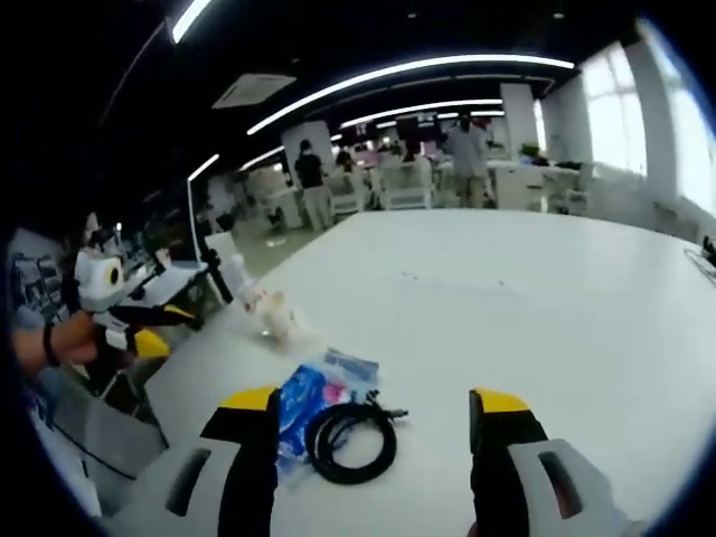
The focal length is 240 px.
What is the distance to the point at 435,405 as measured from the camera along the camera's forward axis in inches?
10.70

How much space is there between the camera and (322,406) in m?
0.282

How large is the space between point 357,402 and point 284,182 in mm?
5102

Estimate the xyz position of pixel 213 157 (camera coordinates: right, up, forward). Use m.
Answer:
(-3.338, 2.644, 3.795)

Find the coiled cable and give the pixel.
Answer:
(349,439)

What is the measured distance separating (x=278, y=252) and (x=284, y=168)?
237.2 cm

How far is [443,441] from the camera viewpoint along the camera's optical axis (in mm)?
224

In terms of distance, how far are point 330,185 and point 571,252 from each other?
272.8 cm

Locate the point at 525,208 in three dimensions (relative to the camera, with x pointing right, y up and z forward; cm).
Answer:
(206.3, 93.7, 252.6)

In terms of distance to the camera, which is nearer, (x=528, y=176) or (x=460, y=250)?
(x=460, y=250)

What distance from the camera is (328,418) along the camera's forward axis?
0.852 ft

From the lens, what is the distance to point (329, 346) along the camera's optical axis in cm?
41.1

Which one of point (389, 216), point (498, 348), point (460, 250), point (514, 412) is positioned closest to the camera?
point (514, 412)

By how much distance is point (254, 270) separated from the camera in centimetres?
283.7

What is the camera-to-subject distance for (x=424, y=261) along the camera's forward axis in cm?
61.2

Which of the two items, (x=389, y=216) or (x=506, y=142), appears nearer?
(x=389, y=216)

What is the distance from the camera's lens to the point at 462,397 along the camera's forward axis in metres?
0.270

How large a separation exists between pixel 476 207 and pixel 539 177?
3.526 ft
